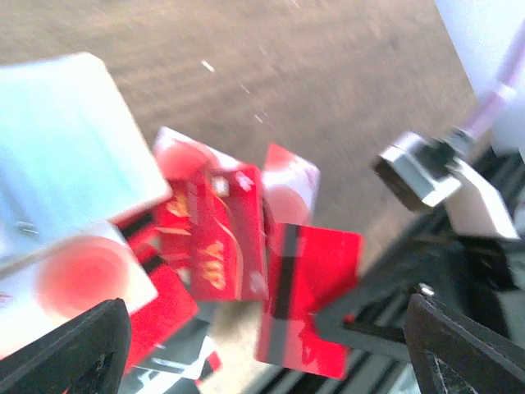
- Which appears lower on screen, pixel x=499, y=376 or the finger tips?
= pixel x=499, y=376
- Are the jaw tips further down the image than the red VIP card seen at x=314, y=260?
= yes
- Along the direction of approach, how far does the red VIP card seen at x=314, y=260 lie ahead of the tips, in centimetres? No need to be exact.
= 9
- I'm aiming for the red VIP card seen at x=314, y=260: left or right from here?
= right
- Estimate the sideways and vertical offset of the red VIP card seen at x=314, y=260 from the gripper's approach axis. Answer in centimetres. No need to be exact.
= 3 right; 4 down
